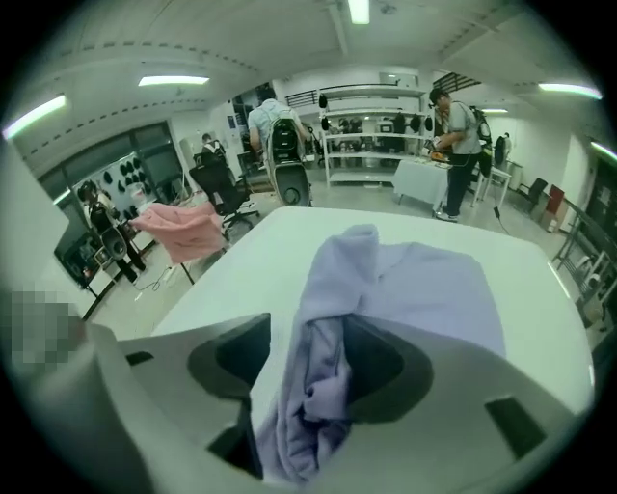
Point to a white desk, then give the depth in metres. Return JSON.
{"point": [241, 266], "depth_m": 0.24}
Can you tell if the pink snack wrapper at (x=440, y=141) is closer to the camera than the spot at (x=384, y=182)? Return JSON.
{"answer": null}
